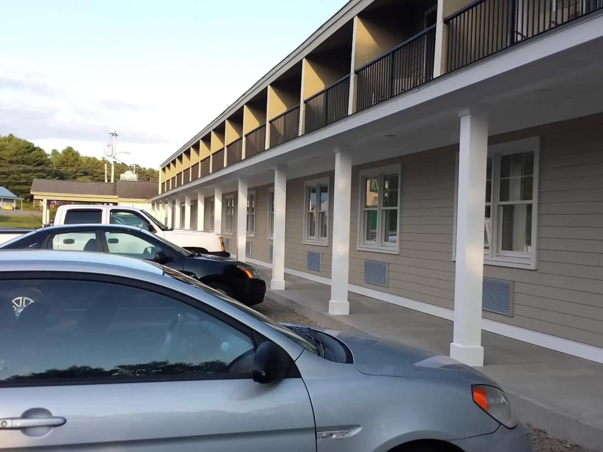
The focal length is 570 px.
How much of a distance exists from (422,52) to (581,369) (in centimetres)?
651

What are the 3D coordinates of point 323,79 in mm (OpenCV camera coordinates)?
(483, -3245, 12561)

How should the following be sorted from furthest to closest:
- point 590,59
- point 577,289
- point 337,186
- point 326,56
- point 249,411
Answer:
1. point 326,56
2. point 337,186
3. point 577,289
4. point 590,59
5. point 249,411

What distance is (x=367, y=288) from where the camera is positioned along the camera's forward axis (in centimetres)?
1281

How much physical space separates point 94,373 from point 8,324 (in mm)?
440

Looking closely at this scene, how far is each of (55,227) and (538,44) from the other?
682 centimetres

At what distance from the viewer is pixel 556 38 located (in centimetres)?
498

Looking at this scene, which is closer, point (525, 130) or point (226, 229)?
point (525, 130)

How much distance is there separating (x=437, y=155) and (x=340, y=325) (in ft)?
11.9

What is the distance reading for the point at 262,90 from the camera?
1624cm

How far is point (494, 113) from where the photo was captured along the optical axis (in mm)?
7347

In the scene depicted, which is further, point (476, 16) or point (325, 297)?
point (325, 297)

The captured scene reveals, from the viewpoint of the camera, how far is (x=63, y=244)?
864cm

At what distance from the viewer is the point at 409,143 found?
10.3 meters

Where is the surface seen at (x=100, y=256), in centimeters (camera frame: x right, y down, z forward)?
(-110, 17, 316)

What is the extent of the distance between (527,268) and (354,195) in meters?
6.23

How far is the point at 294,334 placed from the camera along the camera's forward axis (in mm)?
3160

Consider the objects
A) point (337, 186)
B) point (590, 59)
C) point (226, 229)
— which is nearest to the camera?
point (590, 59)

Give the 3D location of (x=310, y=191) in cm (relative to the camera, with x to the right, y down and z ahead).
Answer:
(27, -104, 1689)

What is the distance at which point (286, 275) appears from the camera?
17356 mm

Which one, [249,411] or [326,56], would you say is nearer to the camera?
[249,411]

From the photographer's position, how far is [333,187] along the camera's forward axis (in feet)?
46.6

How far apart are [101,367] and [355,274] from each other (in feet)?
36.1
